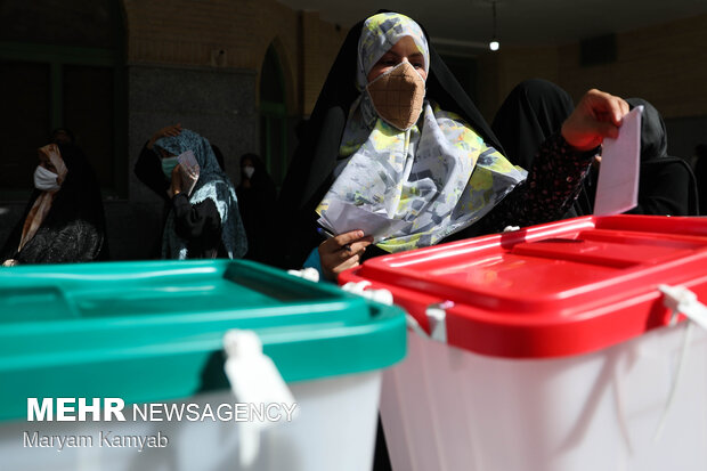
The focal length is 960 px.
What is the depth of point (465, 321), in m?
1.46
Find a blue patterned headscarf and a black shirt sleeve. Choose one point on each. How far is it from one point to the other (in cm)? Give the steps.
Blue patterned headscarf: pixel (203, 192), depth ≈ 439.5 cm
Black shirt sleeve: pixel (542, 188), depth ≈ 224.9 cm
Gap in the image plane ≈ 113.3 cm
Depth gap = 439.5 - 224.9 = 214.6 cm
Distance = √(gap in the image plane² + depth gap²) = √(113.3² + 214.6²) = 242.7 cm
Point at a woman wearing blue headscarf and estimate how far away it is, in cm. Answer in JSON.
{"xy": [198, 202], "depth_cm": 433.3}
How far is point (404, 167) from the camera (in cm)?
233.9
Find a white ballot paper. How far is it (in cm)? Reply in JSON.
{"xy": [620, 168], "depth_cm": 179.1}
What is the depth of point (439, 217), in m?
2.25
